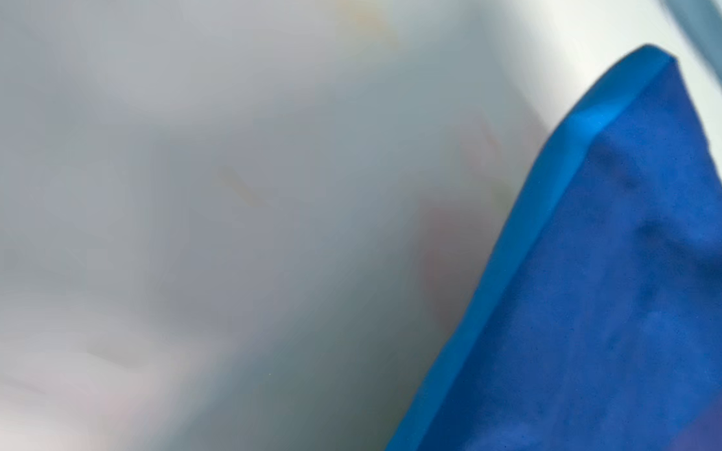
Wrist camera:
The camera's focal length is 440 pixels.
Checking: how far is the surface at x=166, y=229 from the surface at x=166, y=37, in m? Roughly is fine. 0.05
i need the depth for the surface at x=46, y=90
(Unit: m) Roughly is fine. 0.12
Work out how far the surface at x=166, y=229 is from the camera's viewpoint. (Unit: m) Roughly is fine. 0.13
